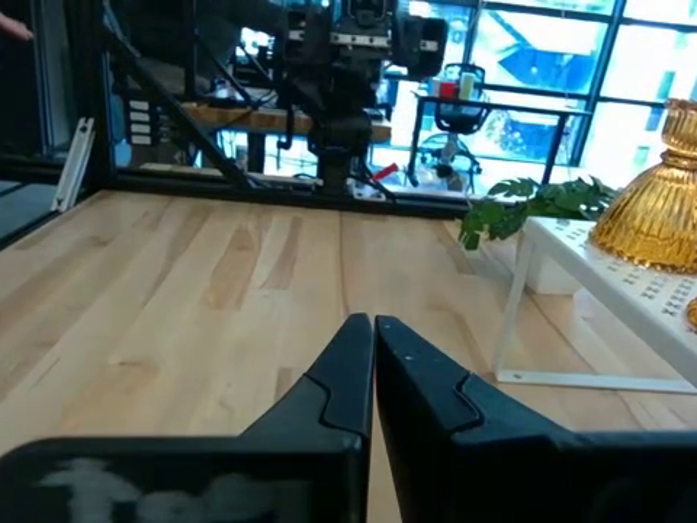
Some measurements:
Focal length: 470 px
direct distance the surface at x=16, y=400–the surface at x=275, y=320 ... 206 millimetres.
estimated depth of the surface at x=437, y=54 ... 522 millimetres.
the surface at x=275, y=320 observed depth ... 442 millimetres.
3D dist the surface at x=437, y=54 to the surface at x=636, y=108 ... 3795 millimetres.
